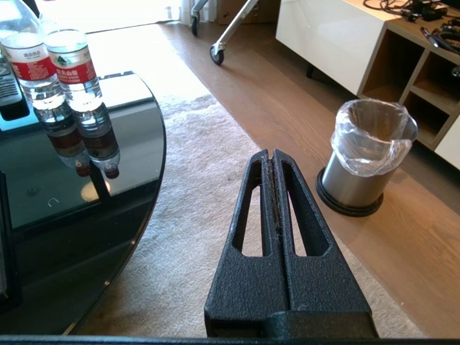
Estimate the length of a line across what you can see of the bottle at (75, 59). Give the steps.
True size: about 5.8 cm
Edge pixels: (54, 65), (90, 55)
Apparent size = sqrt((90 - 54)^2 + (65 - 55)^2) = 37 px
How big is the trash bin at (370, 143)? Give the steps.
True size: about 36.6 cm
Edge pixels: (348, 215), (384, 101)
Apparent size = sqrt((384 - 348)^2 + (215 - 101)^2) = 120 px
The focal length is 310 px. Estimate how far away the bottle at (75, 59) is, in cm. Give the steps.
Distance = focal length * true size / apparent size = 310 * 5.8 / 37 = 48.6 cm
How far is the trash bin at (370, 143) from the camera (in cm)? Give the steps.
Distance = focal length * true size / apparent size = 310 * 36.6 / 120 = 94.5 cm
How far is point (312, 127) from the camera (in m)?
1.337
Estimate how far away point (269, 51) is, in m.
1.780
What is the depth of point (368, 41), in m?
1.173
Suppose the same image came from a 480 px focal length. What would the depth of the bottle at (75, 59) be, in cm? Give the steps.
Distance = focal length * true size / apparent size = 480 * 5.8 / 37 = 75.2 cm
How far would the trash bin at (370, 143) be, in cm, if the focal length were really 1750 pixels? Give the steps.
Distance = focal length * true size / apparent size = 1750 * 36.6 / 120 = 533.8 cm
